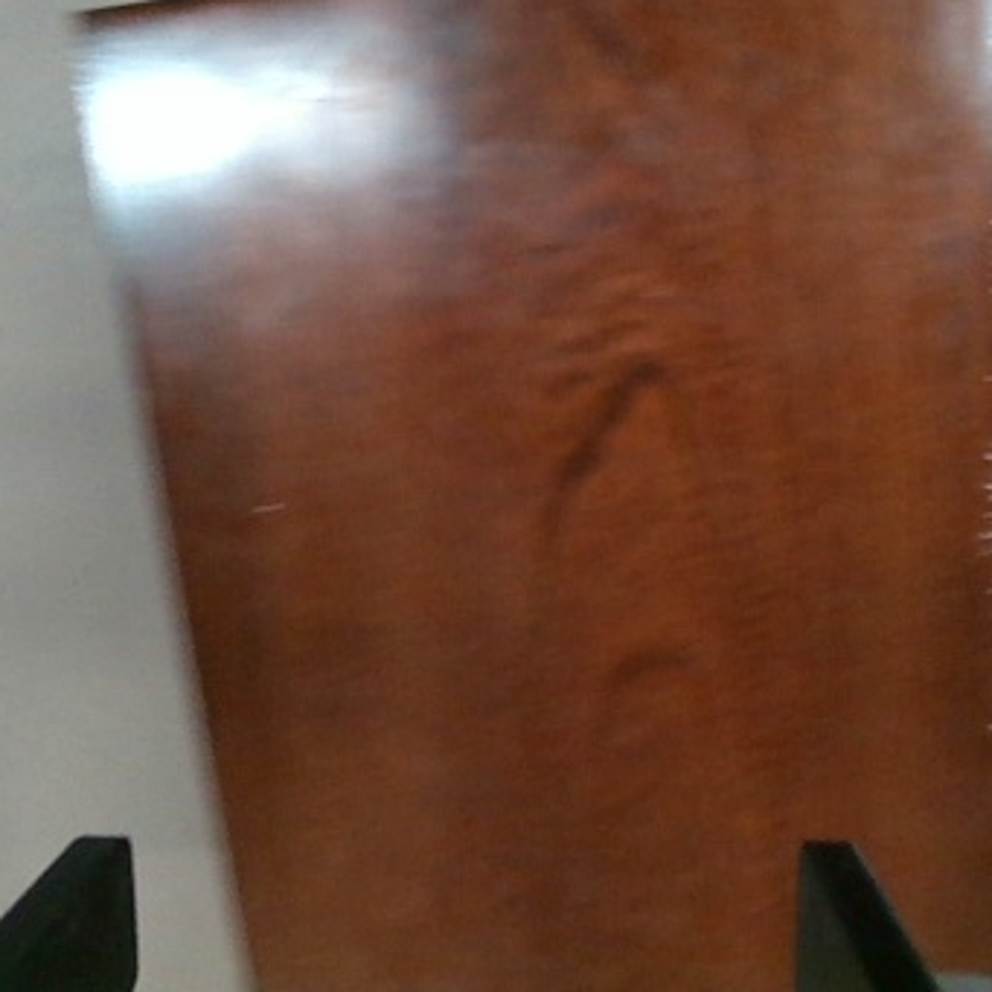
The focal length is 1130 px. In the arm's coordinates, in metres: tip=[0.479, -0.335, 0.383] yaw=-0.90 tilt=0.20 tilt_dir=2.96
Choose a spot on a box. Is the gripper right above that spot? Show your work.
Box: at (589, 464)
Where the gripper would land: (590, 548)
Offset right in the image ≈ 0.001 m
Offset up in the image ≈ 0.026 m
Image right, in the arm's axes = (cos(yaw), sin(yaw)) = (cos(-0.90), sin(-0.90)) = (0.622, -0.783)
Image up, in the arm's axes = (-sin(yaw), cos(yaw)) = (0.783, 0.622)
Move = offset right × image right + offset up × image up = 0.001 × (0.622, -0.783) + 0.026 × (0.783, 0.622) = (0.021, 0.015) m
Goal = tip + move = (0.479, -0.335) + (0.021, 0.015) = (0.500, -0.320) m
Length of the move = √(0.021² + 0.015²) = 0.026 m
Lined up (within 0.02 m)? 0.026 ≥ 0.02, so no
